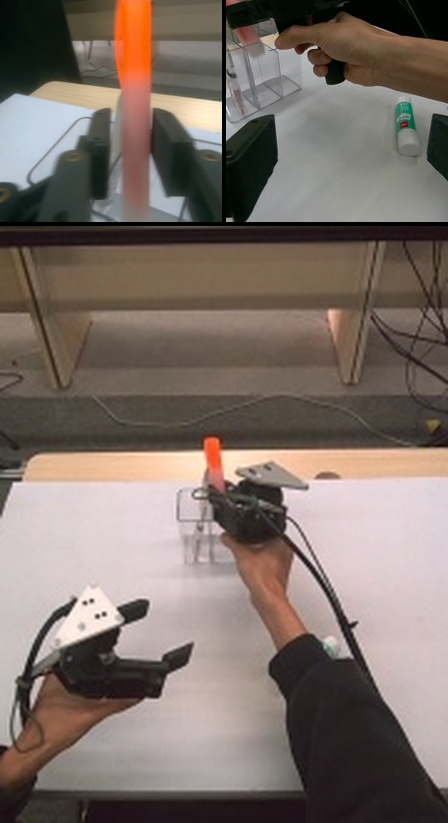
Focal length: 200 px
Q: Of the spot at (182, 165) and the spot at (108, 9), is the latter farther from the camera? Return JSON.
A: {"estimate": true}
Q: How far from the spot at (168, 135) is the orange marker at (135, 115), in millimetres? Return JSON.
A: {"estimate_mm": 19}
Q: dist the spot at (108, 9) to the spot at (182, 165), in millimetres? Return JSON.
A: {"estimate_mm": 1628}
Q: Distance of the spot at (171, 143) from the lens, in millimetres? Return JSON.
A: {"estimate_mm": 73}
Q: The spot at (20, 72) to the spot at (195, 155), how far, in millimetres? Return JSON.
A: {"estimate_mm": 1175}
Q: Which lies at a shorter distance from the camera: the orange marker at (135, 115) or the spot at (20, 72)? Return JSON.
A: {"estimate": "orange marker at (135, 115)"}
Q: In this picture, how far from the camera is the spot at (168, 135), in millimetres? Return JSON.
A: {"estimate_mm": 77}
Q: Work out how far the spot at (195, 155) is from the camera's viewpoint. [millimetres] Return JSON.
A: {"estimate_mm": 70}
